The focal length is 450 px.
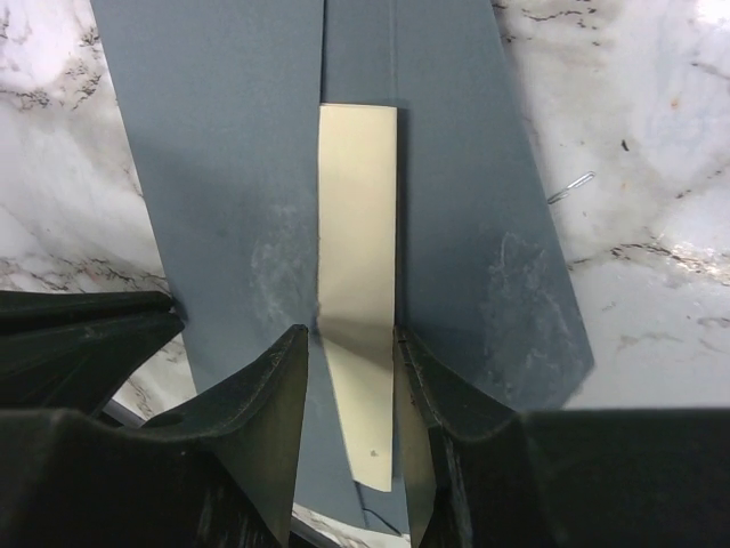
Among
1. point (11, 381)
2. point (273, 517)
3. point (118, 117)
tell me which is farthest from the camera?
point (118, 117)

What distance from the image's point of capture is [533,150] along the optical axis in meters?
0.111

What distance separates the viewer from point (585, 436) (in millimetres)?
33

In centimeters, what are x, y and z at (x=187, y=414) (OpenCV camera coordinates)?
(-3.1, 2.4, 7.7)

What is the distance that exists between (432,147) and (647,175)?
0.052m

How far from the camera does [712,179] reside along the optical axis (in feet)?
0.319

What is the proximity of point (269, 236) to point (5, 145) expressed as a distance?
0.491 feet

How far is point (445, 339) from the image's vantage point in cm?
14.4

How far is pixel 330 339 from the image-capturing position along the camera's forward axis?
0.164m

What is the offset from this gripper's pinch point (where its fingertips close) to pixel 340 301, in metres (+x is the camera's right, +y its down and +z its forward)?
(-0.003, -0.011, 0.005)

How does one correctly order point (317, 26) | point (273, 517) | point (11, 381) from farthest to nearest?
1. point (11, 381)
2. point (317, 26)
3. point (273, 517)

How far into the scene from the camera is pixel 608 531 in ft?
0.096

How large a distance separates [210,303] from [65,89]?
0.100 m

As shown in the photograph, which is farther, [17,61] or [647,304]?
[17,61]

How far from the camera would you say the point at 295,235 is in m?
0.151

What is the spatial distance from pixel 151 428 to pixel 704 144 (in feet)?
0.397

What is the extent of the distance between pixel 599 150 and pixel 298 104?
82mm

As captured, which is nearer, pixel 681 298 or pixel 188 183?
pixel 681 298

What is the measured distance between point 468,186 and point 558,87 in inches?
1.24

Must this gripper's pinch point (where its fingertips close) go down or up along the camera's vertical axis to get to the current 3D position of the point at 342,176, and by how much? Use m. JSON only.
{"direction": "up", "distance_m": 0.049}

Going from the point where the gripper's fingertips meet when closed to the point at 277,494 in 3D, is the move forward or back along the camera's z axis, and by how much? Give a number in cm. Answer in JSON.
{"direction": "back", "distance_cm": 4.9}

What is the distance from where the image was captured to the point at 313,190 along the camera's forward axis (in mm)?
141

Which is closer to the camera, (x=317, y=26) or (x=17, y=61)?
(x=317, y=26)

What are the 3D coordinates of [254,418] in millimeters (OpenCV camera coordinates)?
(-21, 26, 81)

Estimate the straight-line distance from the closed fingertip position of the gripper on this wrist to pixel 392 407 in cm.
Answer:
3.6

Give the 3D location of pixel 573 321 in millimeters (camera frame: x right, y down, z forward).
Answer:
(57, 12, 124)

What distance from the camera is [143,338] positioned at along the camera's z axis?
0.178m
